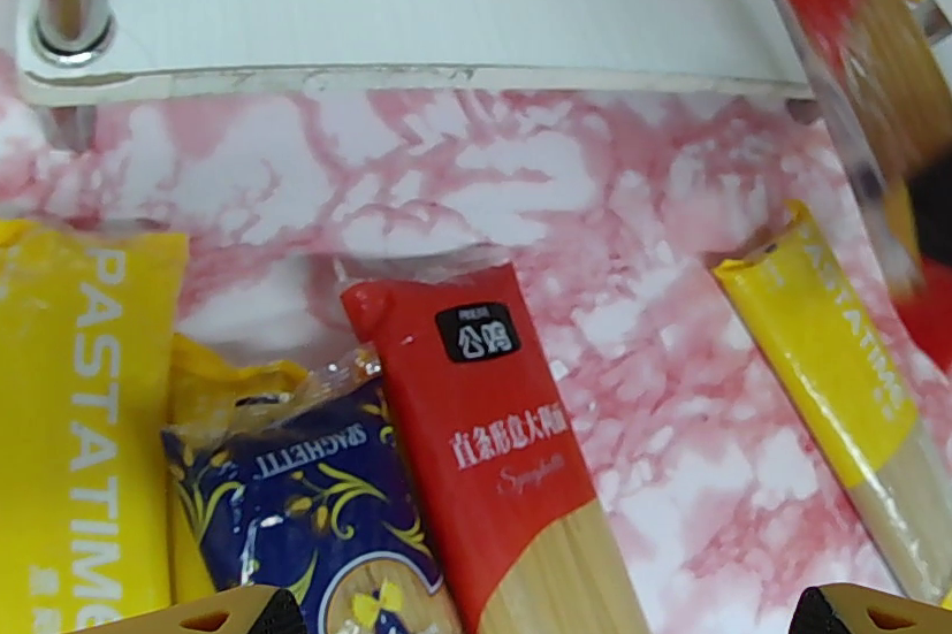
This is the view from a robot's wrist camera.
Panning which way, left or right, would be a mistake if you want the yellow-sleeved spaghetti pack @ column 802, row 314 centred in the shot?
Answer:
left
Would a person facing the camera need to reach to their left to get the yellow-sleeved spaghetti pack @ column 802, row 314?
Answer:
yes
Suppose a leash fixed at the camera lets a toy go as far as the wide yellow pack @ column 61, row 326 at most. Could the toy get to the yellow-sleeved spaghetti pack @ column 802, row 314?
Answer:
no
